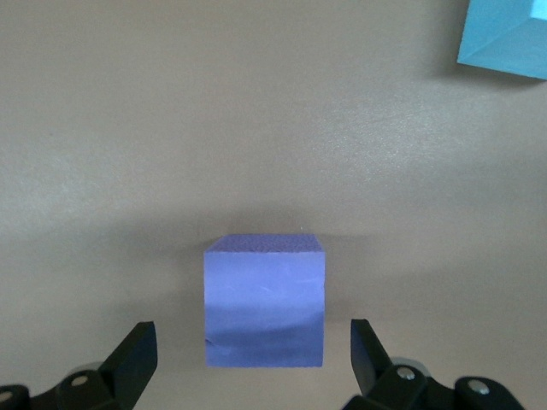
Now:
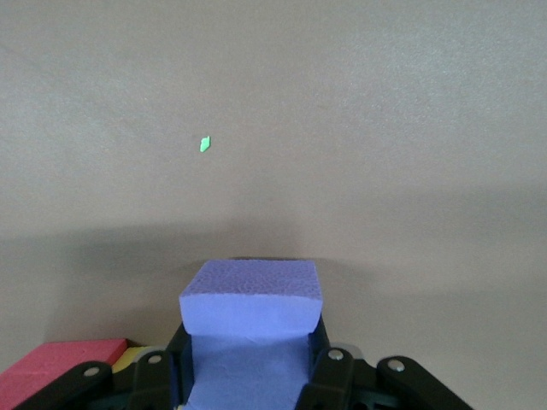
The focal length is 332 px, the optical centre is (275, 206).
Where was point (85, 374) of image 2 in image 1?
on the gripper
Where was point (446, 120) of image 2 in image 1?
out of view
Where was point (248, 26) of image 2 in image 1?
out of view
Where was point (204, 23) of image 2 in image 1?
out of view
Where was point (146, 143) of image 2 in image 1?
out of view
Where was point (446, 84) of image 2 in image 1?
out of view
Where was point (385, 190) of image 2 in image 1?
out of view
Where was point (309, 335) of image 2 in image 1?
on the gripper
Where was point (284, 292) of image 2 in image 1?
moved
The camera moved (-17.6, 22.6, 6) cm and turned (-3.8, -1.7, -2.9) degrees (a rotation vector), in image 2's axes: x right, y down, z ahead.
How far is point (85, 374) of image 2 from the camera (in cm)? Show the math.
In image 1: it moves with the camera, so can't triangulate
Estimated depth: about 10.4 cm
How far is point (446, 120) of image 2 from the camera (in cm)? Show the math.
In image 1: out of view, so can't triangulate
Estimated depth: about 18.4 cm
